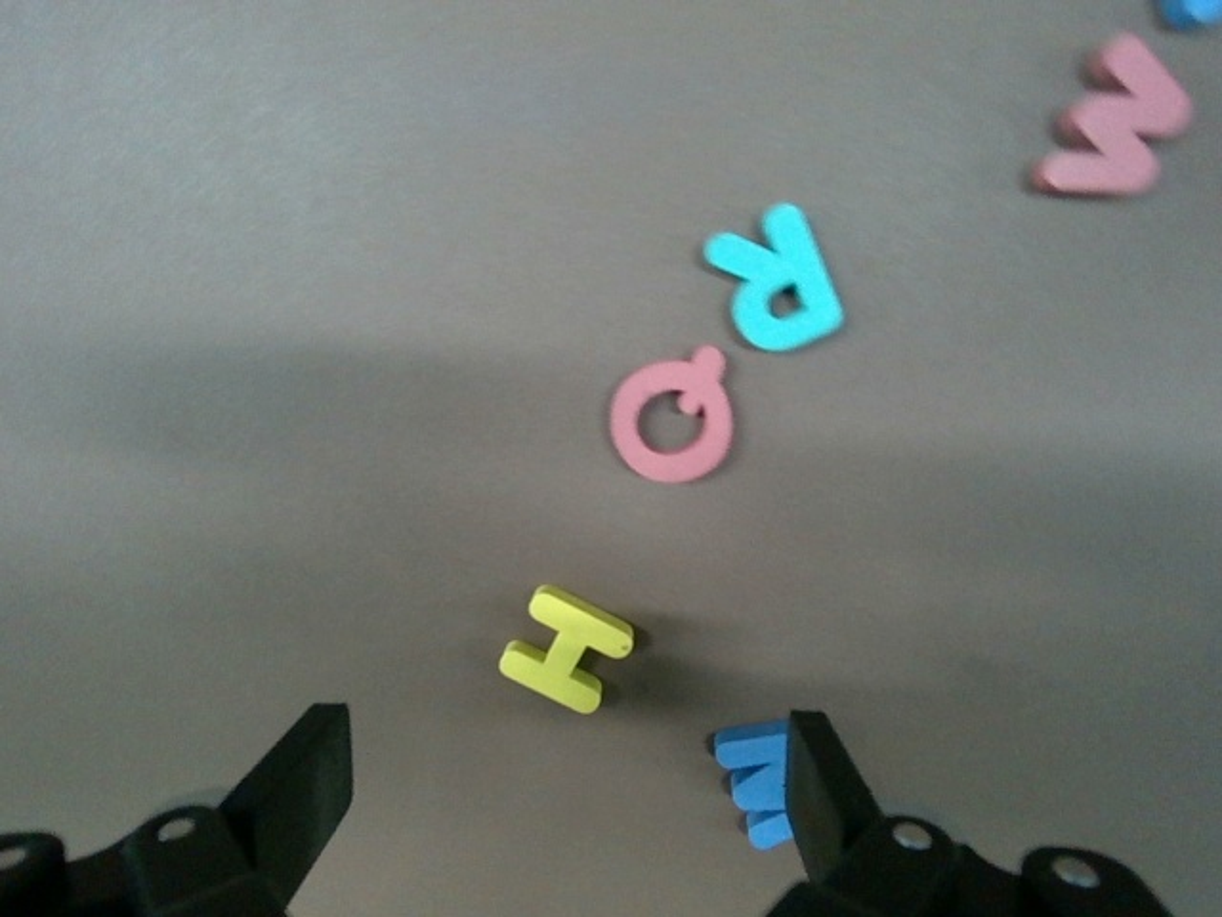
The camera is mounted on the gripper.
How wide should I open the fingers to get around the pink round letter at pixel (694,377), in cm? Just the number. 3.1
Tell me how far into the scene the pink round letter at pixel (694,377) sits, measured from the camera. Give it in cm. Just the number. 19.4
